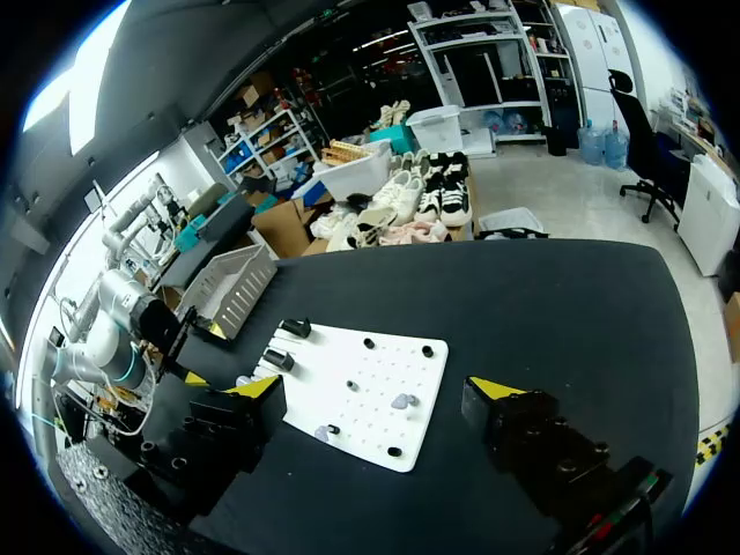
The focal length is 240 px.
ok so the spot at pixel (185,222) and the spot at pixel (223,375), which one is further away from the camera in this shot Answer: the spot at pixel (185,222)
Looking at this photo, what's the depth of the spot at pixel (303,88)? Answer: 2416 mm
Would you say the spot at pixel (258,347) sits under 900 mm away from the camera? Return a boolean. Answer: true
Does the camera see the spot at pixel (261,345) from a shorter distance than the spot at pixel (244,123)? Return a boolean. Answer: true
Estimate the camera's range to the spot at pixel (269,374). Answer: 351 mm
